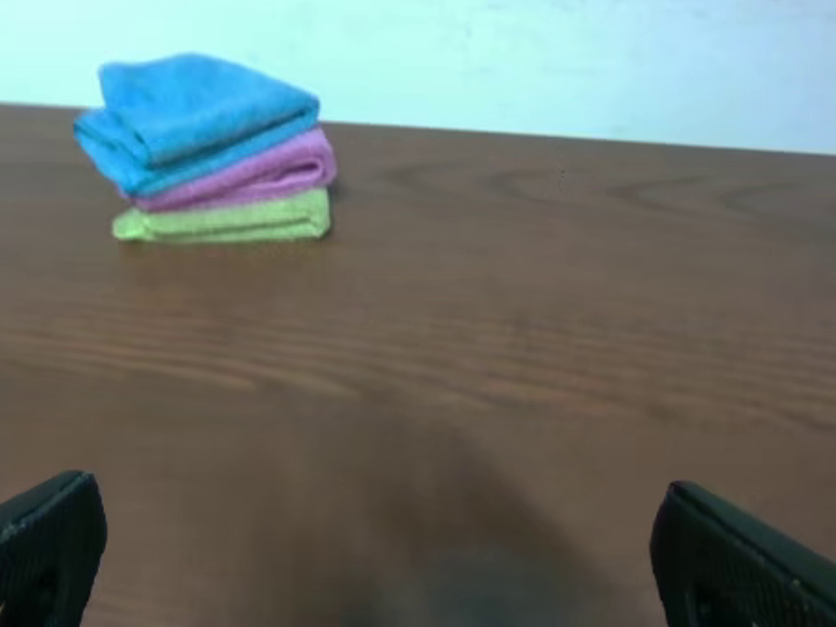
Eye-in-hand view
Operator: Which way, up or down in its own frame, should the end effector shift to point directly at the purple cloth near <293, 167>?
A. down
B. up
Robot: A.
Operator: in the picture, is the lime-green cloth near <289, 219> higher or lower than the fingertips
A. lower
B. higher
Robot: B.
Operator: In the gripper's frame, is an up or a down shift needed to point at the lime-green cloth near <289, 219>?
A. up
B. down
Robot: B.
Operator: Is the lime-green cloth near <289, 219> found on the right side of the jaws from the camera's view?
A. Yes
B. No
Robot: B.
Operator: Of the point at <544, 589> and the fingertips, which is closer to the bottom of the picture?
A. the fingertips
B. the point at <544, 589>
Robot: B.
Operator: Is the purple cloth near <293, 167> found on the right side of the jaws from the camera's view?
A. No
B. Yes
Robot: A.
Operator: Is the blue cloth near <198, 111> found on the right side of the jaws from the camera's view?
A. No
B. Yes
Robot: A.
